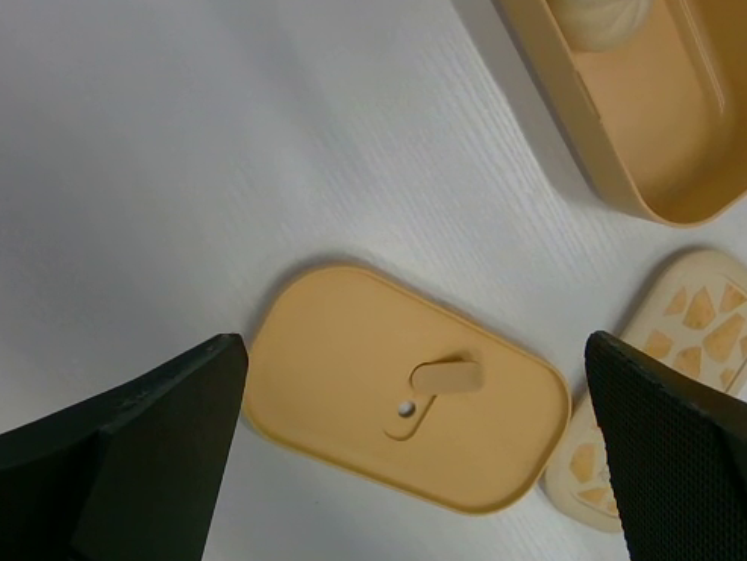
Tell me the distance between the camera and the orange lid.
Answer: 31.1 centimeters from the camera.
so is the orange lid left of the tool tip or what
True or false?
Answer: True.
